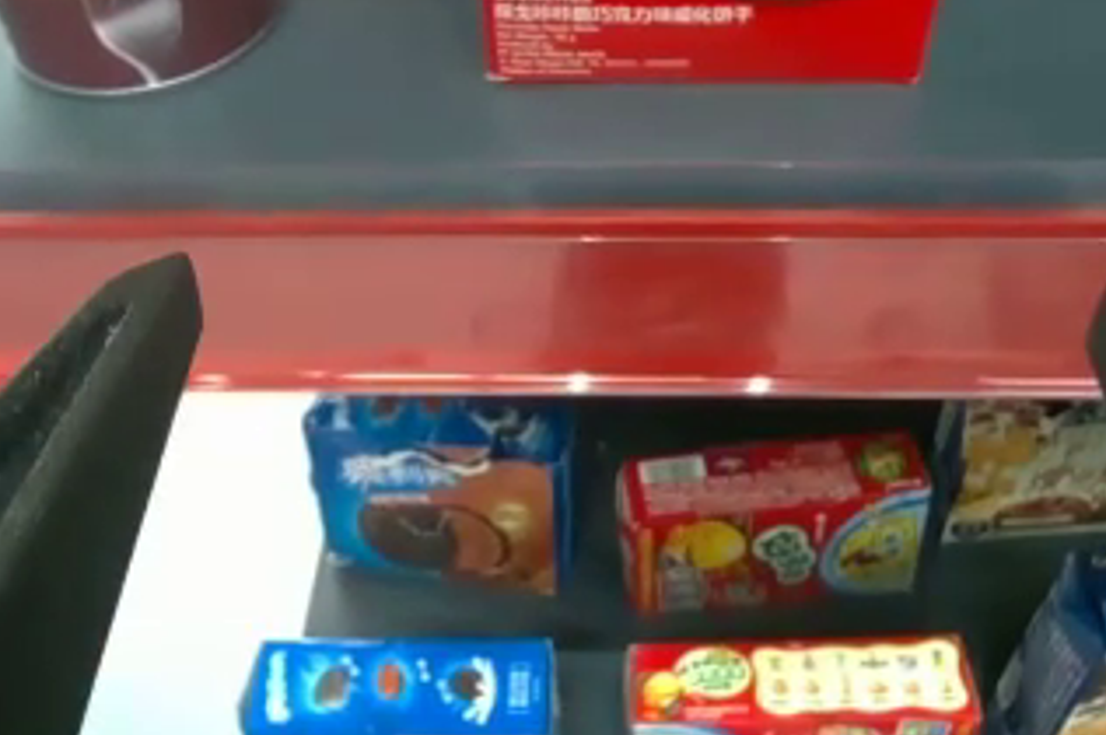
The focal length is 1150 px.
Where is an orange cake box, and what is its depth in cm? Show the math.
Position in the image: (768, 719)
Edge pixels: (632, 723), (978, 715)
Apparent span = sqrt((978 - 632)**2 + (723 - 715)**2) = 346 px
Real span ~ 14.9 cm
Distance from the camera = focal length * real span / apparent span = 1150 * 14.9 / 346 = 49.5 cm
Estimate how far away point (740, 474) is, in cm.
57.5
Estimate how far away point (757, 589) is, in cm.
60.6
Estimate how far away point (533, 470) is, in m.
0.580
